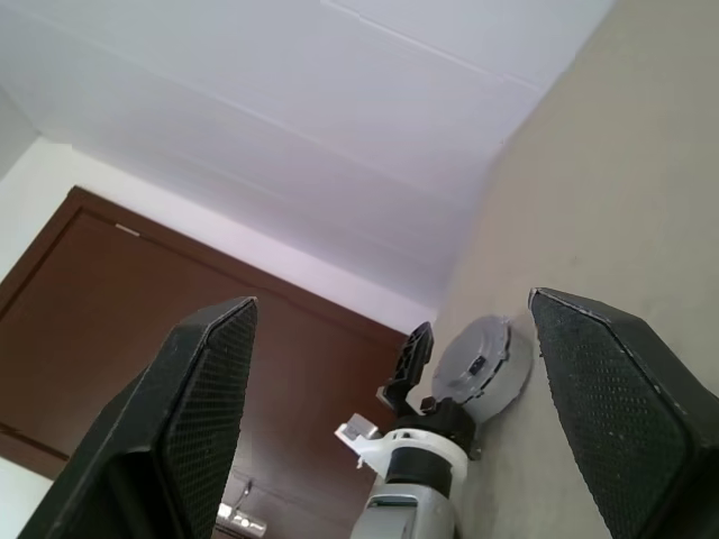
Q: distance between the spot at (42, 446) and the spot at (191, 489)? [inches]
49.3 in

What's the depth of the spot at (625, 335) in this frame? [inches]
2.8 in

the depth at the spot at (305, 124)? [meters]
0.882 m

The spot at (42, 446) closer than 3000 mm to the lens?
yep

